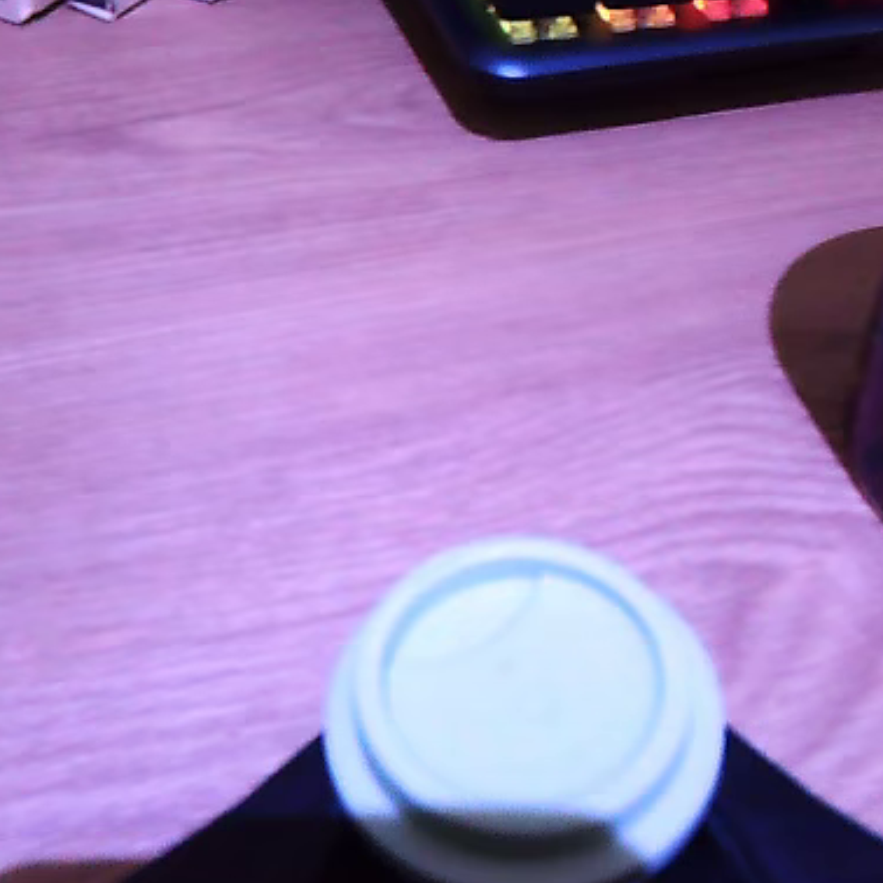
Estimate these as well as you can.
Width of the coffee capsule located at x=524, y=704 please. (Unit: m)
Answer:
Roughly 0.033 metres.
